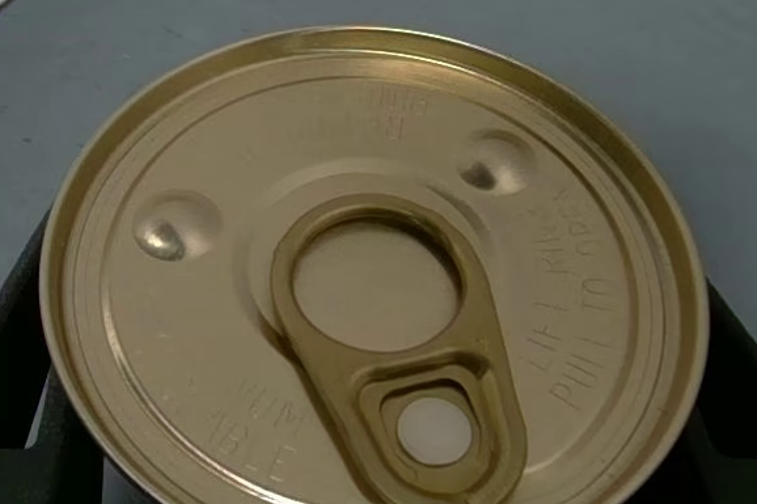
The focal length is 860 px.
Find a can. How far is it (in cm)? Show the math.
Position in the image: (373, 292)
Opposite edges: (89, 430), (657, 176)
Size in the image = sqrt((657 - 89)**2 + (430 - 176)**2) = 622 px
Physical size ~ 7.1 cm
Distance = focal length * physical size / size in the image = 860 * 7.1 / 622 = 9.8 cm
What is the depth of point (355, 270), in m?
0.10
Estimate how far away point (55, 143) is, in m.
0.18
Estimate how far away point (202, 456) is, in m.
0.08
